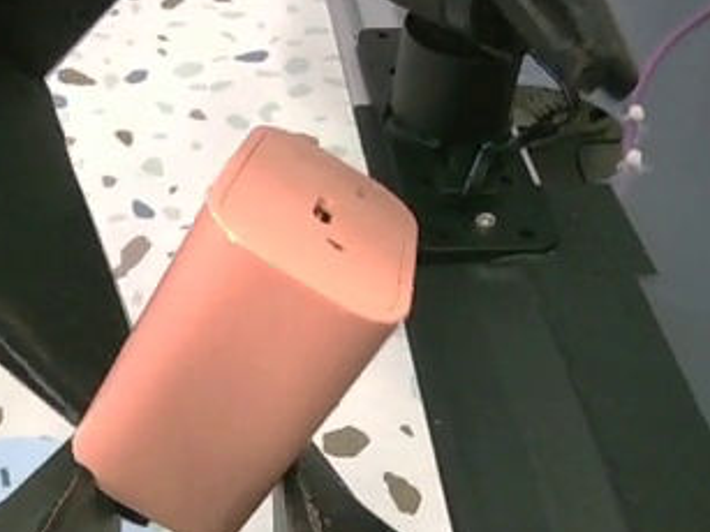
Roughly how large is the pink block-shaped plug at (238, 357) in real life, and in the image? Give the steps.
True span ≈ 5.2 cm
Edges: (137, 512), (359, 174)
Apparent span = √((359 - 137)² + (512 - 174)²) = 404 px
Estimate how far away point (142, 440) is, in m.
0.113
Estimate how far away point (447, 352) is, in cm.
39.0
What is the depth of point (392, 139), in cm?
47.9
